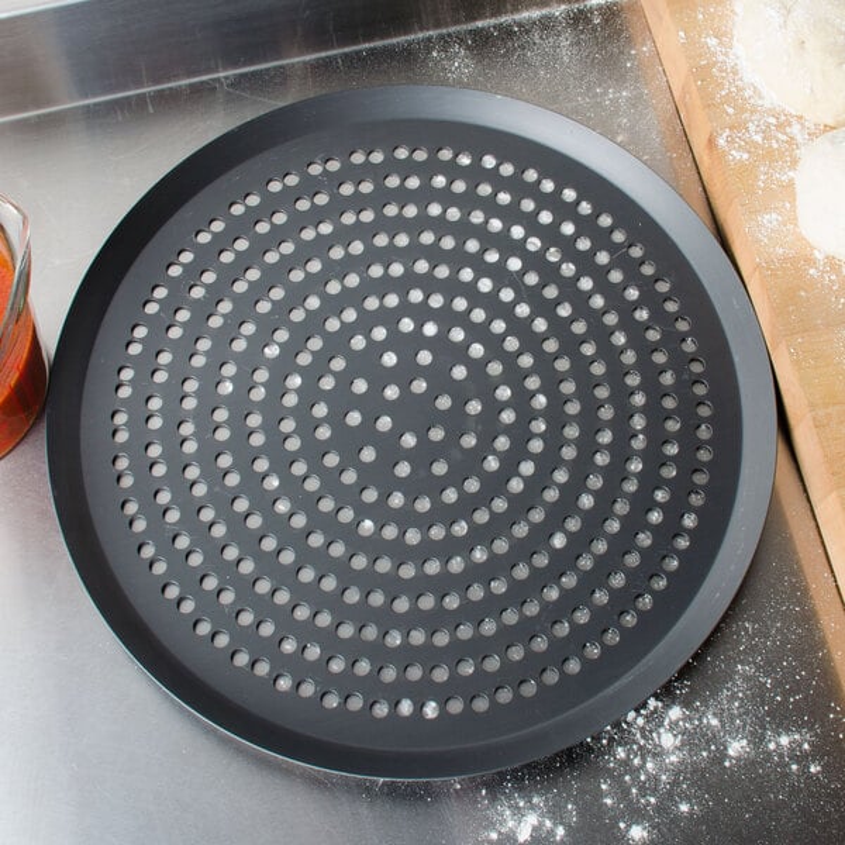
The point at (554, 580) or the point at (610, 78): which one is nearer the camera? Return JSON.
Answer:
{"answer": "point at (554, 580)"}
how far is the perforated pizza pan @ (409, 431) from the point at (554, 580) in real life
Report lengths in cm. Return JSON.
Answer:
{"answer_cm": 10.9}
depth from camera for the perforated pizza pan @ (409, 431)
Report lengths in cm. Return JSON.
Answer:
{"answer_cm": 80.9}
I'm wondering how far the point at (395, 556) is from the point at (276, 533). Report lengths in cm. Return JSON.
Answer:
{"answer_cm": 6.1}
